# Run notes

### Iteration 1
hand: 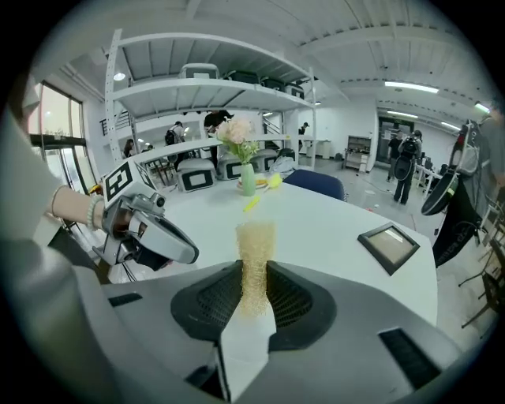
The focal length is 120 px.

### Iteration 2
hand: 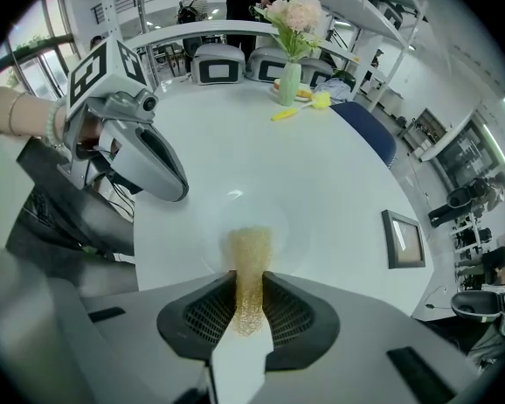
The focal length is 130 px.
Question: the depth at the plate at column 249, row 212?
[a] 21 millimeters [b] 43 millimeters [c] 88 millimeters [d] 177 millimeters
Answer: d

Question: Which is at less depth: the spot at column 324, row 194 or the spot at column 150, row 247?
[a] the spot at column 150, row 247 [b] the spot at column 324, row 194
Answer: a

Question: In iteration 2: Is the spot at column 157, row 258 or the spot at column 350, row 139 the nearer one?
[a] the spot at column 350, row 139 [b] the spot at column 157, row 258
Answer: b

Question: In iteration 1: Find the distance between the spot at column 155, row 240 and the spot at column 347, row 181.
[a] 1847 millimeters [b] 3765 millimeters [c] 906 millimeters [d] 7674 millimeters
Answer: b

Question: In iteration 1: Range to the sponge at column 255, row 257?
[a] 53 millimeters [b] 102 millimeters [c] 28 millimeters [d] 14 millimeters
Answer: b

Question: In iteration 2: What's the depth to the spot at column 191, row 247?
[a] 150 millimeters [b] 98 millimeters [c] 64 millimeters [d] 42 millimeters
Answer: a

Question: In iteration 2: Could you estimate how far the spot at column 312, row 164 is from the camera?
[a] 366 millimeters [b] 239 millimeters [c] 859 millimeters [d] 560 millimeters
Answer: b

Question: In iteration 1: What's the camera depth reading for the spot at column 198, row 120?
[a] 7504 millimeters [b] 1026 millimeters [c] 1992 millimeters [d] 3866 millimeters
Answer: d

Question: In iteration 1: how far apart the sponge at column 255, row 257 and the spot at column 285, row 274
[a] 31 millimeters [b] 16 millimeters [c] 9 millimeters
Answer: a

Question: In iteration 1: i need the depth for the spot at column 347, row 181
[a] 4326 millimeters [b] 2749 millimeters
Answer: b

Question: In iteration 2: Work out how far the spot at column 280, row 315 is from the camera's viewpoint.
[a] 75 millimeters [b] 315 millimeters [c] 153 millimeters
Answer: a

